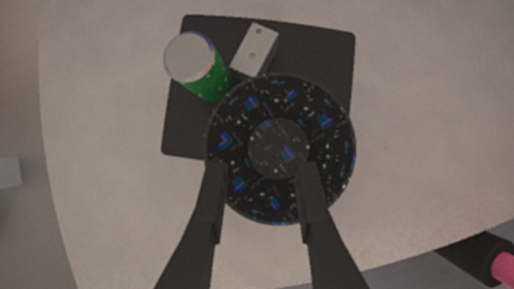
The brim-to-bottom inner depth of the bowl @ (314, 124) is 7 centimetres.
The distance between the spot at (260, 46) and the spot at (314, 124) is 12 centimetres.
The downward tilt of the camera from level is 87°.
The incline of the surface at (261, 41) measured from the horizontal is 0°.
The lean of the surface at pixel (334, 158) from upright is 29°.
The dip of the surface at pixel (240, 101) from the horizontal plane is 63°.
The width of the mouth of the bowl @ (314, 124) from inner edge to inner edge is 16 centimetres.
